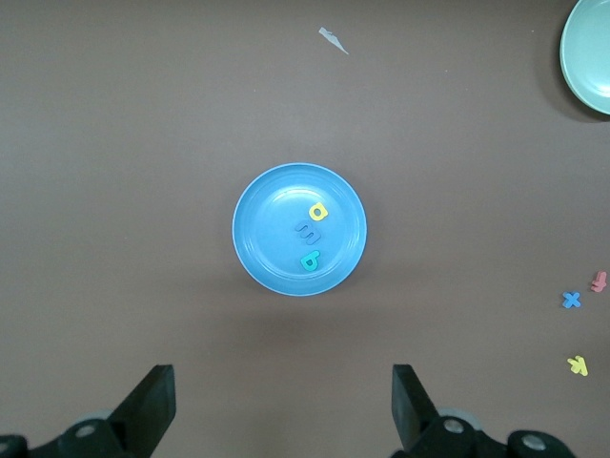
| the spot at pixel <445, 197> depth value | 56 centimeters |
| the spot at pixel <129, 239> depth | 57 centimeters |
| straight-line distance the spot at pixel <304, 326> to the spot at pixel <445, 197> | 30 centimeters |
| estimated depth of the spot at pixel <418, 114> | 55 centimeters |
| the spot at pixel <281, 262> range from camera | 56 centimeters |
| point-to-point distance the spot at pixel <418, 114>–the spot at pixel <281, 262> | 30 centimeters |
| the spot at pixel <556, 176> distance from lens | 56 centimeters |
